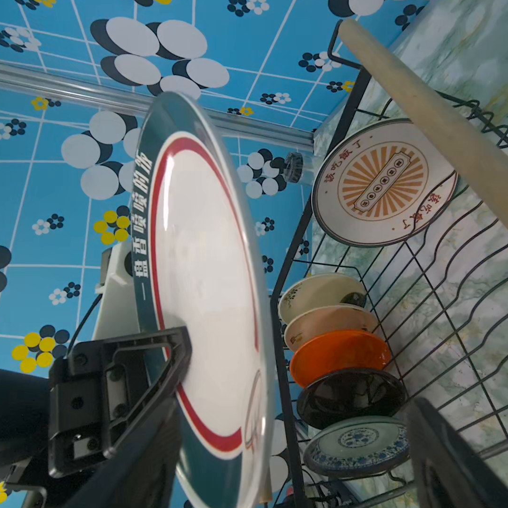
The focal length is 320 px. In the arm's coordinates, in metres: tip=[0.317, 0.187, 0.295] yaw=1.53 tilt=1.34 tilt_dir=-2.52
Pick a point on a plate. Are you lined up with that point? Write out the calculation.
Plate: at (385, 184)
Where the gripper would land, going straight down: (288, 415)
Gap right in the image ~ -0.173 m, after correcting for the viewing angle (in raw pixels, the point is right of the landing spot)
Gap up in the image ~ 0.217 m
Image right, in the arm's axes = (cos(yaw), sin(yaw)) = (cos(1.53), sin(1.53)) = (0.041, 0.999)
Image up, in the arm's axes = (-sin(yaw), cos(yaw)) = (-0.999, 0.041)
Move = gap right * image right + gap up * image up = -0.173 * (0.041, 0.999) + 0.217 * (-0.999, 0.041) = (-0.224, -0.164) m
New position = tip + move = (0.317, 0.187) + (-0.224, -0.164) = (0.093, 0.023) m
Length of the move = sqrt((-0.224)**2 + (-0.164)**2) = 0.278 m
Lined up (within 0.02 m)? 0.278 >= 0.02, so no
